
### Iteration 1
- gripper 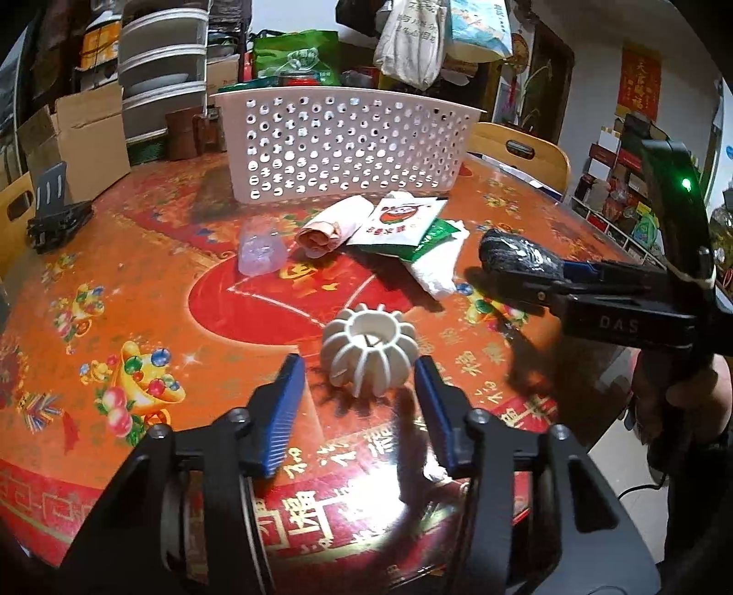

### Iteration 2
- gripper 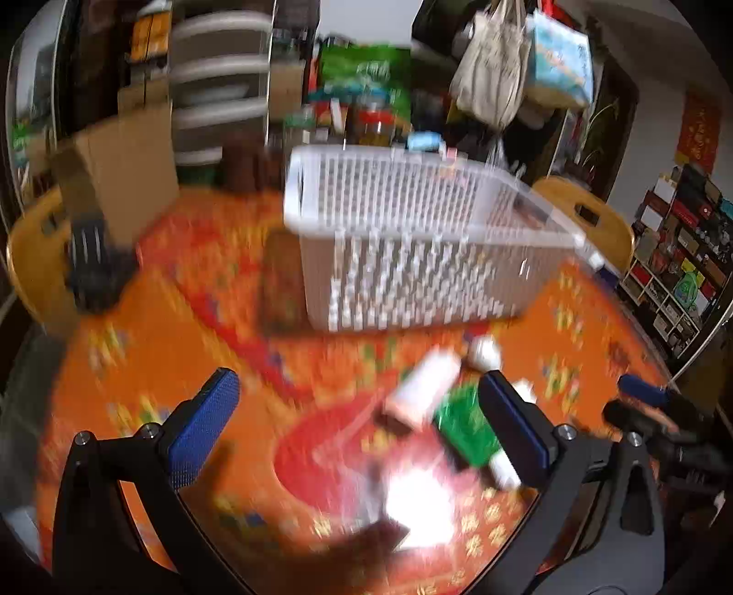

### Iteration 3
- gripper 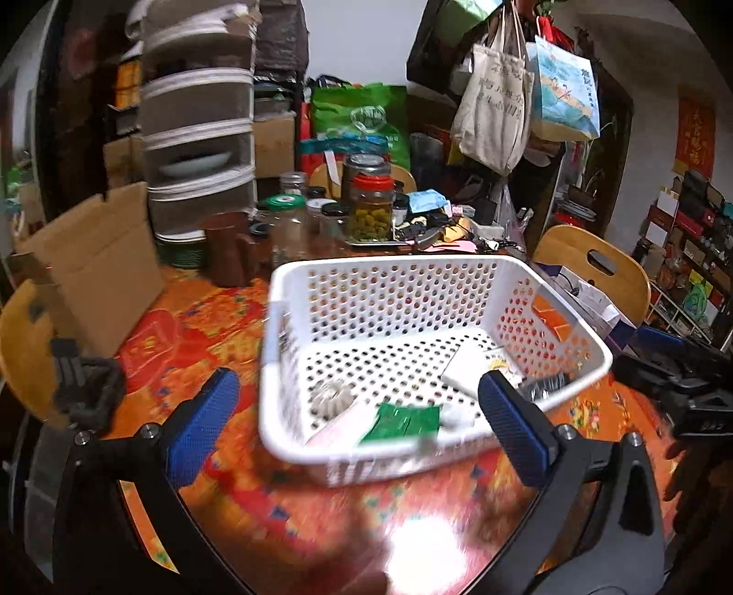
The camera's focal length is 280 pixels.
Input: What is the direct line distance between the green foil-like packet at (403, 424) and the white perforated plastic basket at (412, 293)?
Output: Around 147 mm, point to point.
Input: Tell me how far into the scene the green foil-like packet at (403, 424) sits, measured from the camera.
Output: The camera is 251 mm from the green foil-like packet at (403, 424).
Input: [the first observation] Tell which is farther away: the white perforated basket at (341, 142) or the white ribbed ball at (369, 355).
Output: The white perforated basket lies farther out.
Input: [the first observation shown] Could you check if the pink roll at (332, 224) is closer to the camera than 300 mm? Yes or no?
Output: yes
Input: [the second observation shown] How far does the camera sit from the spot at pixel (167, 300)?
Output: 270 mm, roughly.
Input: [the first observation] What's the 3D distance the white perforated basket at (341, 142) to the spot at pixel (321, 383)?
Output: Straight line: 210 mm.
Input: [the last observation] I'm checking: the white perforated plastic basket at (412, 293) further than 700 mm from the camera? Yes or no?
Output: no
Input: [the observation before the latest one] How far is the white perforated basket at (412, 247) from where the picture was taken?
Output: That's 193 mm.
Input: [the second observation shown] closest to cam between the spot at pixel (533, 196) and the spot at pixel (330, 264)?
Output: It looks like the spot at pixel (330, 264) is nearer.
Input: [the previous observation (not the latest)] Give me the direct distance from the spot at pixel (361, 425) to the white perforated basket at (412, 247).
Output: About 140 mm apart.
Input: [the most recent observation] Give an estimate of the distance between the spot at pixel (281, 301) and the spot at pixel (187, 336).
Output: Best guess: 220 mm.
